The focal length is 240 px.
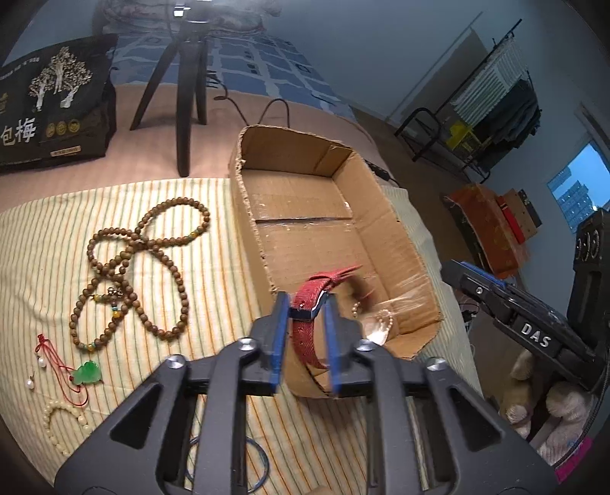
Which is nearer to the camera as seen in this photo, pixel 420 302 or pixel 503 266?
pixel 420 302

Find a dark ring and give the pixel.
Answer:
[265,464]

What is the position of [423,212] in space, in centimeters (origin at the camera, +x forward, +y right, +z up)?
(122.4, 67.7, 16.0)

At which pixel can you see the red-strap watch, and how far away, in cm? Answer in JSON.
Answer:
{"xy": [308, 323], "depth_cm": 11.9}

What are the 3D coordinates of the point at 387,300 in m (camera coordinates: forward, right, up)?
(0.263, 0.098, -0.073)

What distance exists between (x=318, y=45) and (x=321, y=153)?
143.2 cm

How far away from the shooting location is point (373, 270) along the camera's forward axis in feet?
0.928

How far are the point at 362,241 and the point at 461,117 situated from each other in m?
1.930

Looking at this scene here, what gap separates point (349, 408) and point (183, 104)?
0.350 meters

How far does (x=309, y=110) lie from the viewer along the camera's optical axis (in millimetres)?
462

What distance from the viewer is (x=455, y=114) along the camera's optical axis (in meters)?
1.555

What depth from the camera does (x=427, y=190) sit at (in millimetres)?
1440

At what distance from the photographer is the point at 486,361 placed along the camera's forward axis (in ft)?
2.537

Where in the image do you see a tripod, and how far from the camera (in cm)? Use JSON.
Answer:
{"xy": [187, 76], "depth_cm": 17.4}

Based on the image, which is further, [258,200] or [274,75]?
[274,75]

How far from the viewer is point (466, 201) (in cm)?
131.0

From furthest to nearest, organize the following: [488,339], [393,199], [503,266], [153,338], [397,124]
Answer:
[397,124]
[503,266]
[488,339]
[393,199]
[153,338]

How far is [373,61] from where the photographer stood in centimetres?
130.4

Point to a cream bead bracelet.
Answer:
[56, 427]

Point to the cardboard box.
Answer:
(243, 214)

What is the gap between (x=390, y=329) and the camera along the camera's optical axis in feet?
0.795

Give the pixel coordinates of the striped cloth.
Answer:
(46, 243)

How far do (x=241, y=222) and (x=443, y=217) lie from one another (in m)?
1.501
